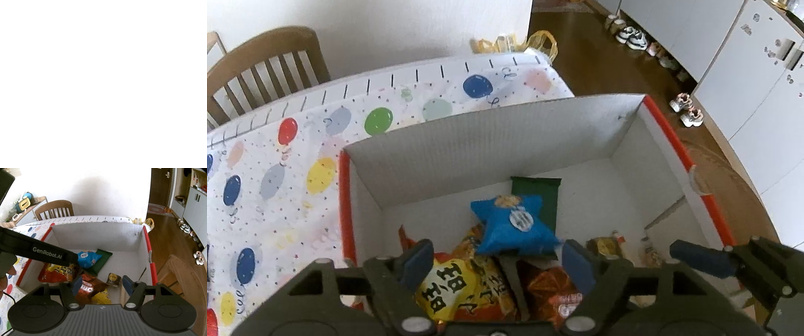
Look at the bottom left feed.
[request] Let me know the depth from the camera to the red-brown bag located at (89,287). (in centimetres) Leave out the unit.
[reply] 19.1
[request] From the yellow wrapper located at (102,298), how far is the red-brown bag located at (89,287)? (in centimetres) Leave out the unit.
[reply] 3.5
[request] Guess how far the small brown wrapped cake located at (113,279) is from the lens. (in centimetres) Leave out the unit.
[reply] 22.3
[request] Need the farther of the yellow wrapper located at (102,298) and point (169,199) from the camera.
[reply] point (169,199)
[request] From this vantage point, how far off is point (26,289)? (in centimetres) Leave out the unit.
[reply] 16.6
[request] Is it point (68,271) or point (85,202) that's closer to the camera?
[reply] point (68,271)
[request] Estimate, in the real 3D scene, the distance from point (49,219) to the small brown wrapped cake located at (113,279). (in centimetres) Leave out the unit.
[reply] 54.0
